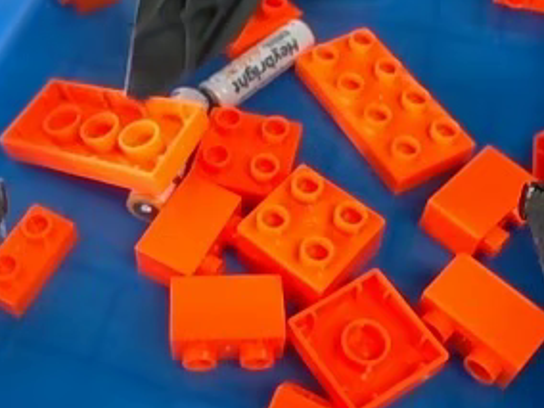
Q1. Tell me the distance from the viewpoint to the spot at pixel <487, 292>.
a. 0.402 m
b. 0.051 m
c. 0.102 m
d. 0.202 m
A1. d. 0.202 m

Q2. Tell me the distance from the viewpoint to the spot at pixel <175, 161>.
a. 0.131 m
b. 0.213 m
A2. b. 0.213 m

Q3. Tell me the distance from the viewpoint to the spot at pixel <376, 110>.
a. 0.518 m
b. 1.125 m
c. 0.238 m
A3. c. 0.238 m

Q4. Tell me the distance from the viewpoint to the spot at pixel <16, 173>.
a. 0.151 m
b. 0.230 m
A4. b. 0.230 m

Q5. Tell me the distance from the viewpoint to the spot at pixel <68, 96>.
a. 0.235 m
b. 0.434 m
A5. a. 0.235 m

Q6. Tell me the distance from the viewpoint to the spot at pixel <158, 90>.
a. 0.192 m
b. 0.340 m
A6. a. 0.192 m

